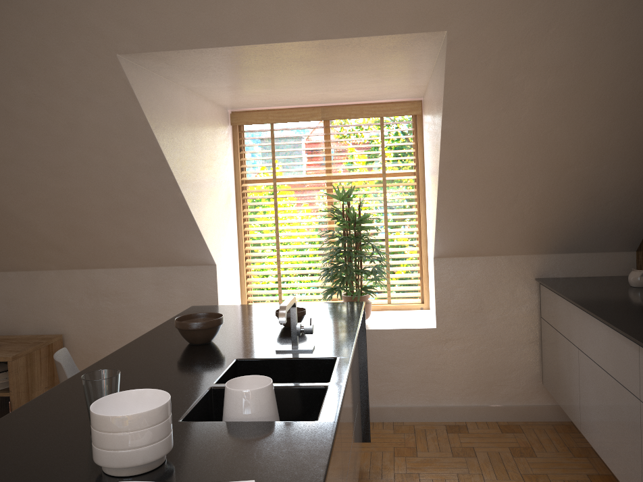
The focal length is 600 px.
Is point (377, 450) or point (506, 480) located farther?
point (377, 450)

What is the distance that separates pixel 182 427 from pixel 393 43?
186cm

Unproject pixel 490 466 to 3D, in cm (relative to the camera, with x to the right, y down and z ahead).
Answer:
(92, 123, 331)

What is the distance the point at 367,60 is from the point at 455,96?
19.9 inches

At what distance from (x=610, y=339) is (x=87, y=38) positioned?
8.59 ft

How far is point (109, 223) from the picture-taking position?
12.2 feet

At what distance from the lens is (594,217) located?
348 centimetres

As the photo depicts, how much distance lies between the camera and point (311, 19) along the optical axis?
246 cm

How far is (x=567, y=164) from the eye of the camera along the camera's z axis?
3.12 meters

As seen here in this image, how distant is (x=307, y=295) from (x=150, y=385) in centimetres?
272

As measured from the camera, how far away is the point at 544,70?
2625 millimetres

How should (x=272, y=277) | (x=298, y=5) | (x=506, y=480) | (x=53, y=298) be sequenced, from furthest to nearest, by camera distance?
(x=272, y=277) > (x=53, y=298) > (x=506, y=480) > (x=298, y=5)

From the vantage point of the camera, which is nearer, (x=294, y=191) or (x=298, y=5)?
(x=298, y=5)

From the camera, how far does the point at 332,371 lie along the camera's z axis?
2.09 meters

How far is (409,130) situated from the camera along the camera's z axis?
4370 mm

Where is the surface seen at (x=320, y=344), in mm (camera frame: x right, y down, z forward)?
(-4, 422, 2460)

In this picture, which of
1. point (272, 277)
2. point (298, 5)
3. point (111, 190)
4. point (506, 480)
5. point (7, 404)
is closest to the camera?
point (298, 5)

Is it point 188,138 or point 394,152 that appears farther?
point 394,152

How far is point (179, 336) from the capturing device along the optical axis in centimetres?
272

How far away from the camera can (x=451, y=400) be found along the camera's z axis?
3964 millimetres

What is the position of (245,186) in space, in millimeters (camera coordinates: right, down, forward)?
(-578, -415, 4547)

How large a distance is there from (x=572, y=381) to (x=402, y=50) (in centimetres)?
194

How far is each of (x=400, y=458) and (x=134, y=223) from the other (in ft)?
6.92
